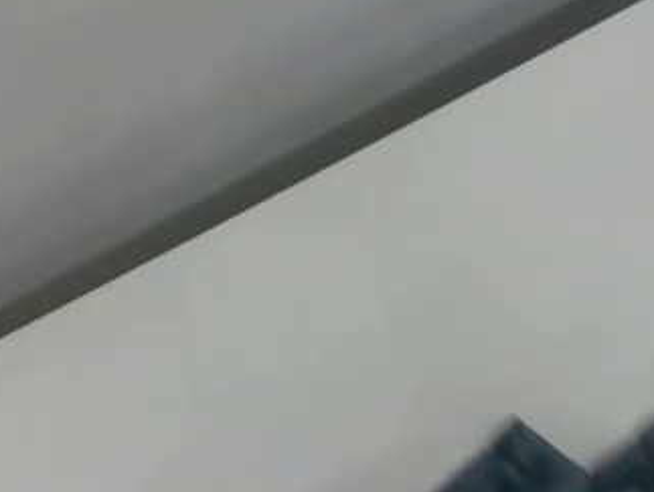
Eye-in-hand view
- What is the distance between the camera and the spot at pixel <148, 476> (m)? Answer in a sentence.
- The distance between the lens and the spot at pixel <148, 476> is 0.48 meters.
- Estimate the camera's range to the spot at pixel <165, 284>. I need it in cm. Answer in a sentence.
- The camera sees the spot at pixel <165, 284> at a depth of 54 centimeters.
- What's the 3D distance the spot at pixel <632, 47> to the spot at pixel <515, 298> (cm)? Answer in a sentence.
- The actual distance between the spot at pixel <632, 47> and the spot at pixel <515, 298> is close to 18 centimeters.
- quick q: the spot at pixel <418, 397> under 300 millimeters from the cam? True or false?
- false
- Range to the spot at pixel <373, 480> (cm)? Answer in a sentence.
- Measured from the camera, the spot at pixel <373, 480> is 49 centimeters away.
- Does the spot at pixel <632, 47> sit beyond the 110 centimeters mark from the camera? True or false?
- false
